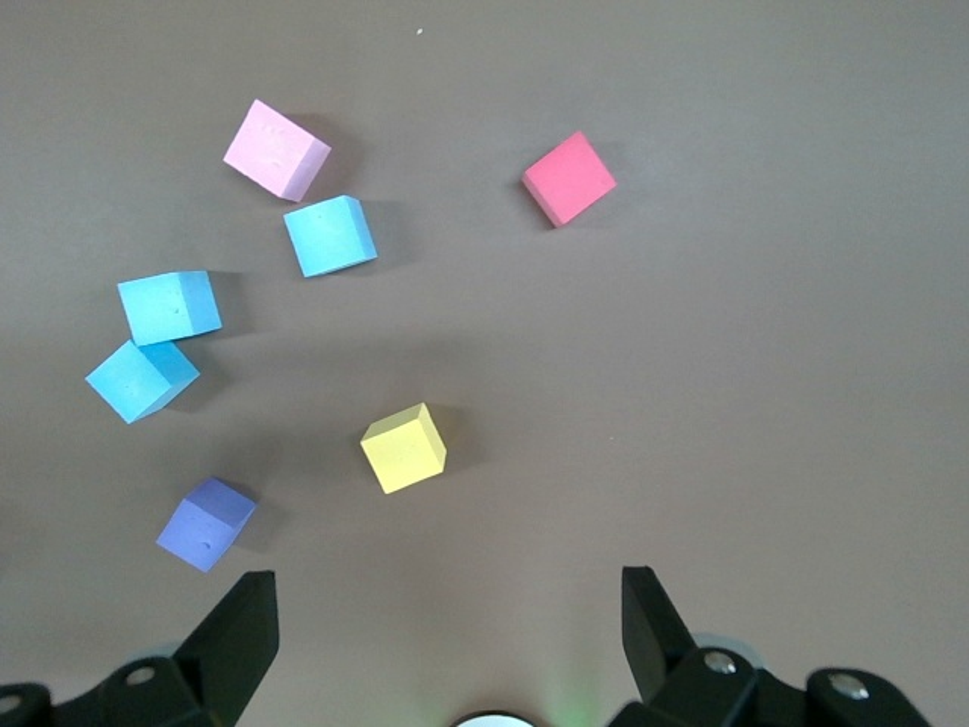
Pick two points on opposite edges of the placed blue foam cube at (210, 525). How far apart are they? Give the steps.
True span ≈ 6.3 cm
Opposite edges: (179, 506), (233, 540)
Span in pixels = √((233 − 179)² + (540 − 506)²) = 64 px
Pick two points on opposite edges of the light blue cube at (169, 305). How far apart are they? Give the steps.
True span ≈ 5.9 cm
Opposite edges: (163, 275), (176, 338)
Span in pixels = √((176 − 163)² + (338 − 275)²) = 64 px
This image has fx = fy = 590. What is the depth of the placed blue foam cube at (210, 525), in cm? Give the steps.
Depth = focal length × true span / span in pixels = 590 × 6.3 / 64 = 58.1 cm
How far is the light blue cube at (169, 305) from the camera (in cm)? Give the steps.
Depth = focal length × true span / span in pixels = 590 × 5.9 / 64 = 54.4 cm
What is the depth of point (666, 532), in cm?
64.8
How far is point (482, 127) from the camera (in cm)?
56.8
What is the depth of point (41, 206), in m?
0.586
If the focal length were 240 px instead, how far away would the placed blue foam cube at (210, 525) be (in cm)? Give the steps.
Depth = focal length × true span / span in pixels = 240 × 6.3 / 64 = 23.6 cm
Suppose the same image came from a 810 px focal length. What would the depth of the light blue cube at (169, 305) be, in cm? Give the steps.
Depth = focal length × true span / span in pixels = 810 × 5.9 / 64 = 74.7 cm
